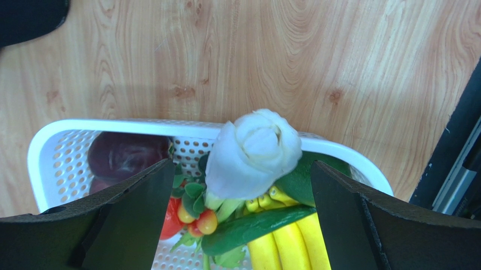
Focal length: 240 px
Horizontally, the dark purple round fruit near (127, 155) is offset from the gripper to the left.
In the pointing direction, the distance still to close between the jaws and the dark purple round fruit near (127, 155) is 6.0 centimeters.
Seen from the wrist camera, the pale green-and-white stalk near (254, 149) is offset from the fingertips by 0.6 centimeters to the right.
